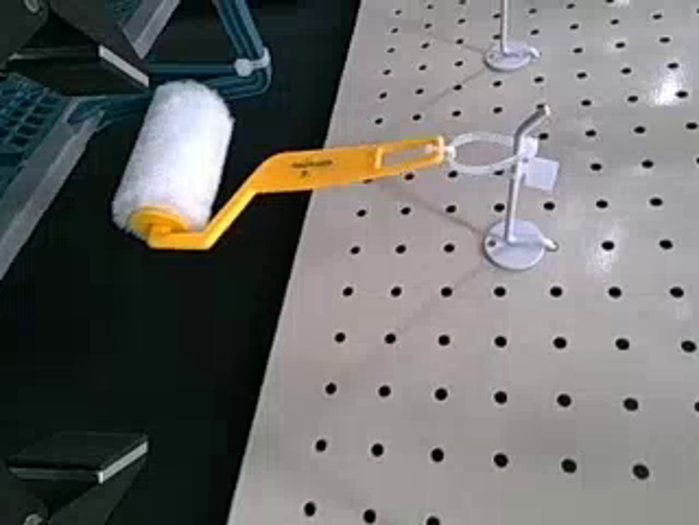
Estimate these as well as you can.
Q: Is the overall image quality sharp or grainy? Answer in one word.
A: Grainy
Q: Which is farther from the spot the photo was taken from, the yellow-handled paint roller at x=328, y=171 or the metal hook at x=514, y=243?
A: the metal hook
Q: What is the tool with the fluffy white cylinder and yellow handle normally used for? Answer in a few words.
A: Applying paint to surfaces
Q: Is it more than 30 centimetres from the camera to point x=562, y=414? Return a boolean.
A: false
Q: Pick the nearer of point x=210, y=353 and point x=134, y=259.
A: point x=210, y=353
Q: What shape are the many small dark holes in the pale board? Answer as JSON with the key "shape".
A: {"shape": "round"}
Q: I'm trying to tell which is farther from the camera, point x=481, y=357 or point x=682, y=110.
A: point x=682, y=110
